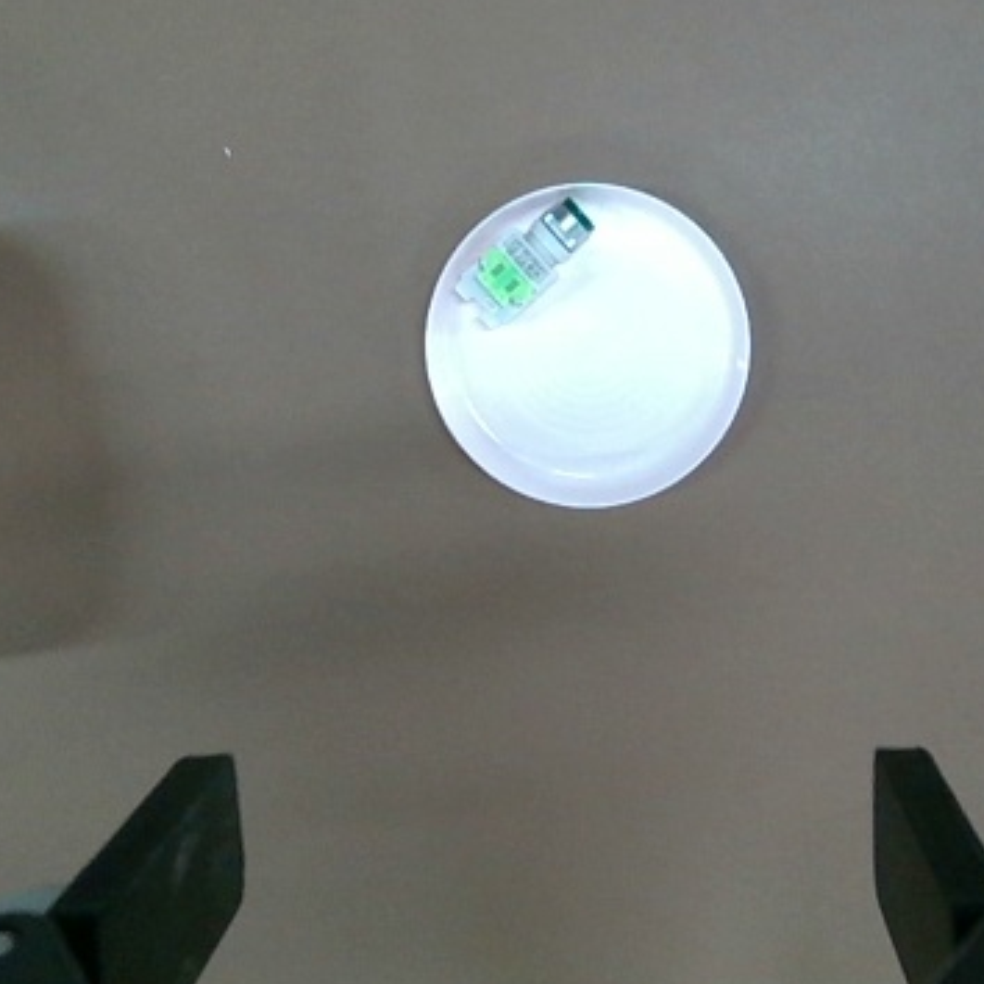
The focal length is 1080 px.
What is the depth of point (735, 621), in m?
0.642
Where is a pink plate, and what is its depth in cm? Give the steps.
Pixel: (596, 401)
Endpoints: (472, 230), (702, 460)
Size in pixels = sqrt((702 - 472)**2 + (460 - 230)**2) = 325 px
Physical size ~ 18.5 cm
Distance = focal length * physical size / size in pixels = 1080 * 18.5 / 325 = 61.5 cm
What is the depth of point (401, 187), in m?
0.621
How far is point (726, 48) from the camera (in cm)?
60.8
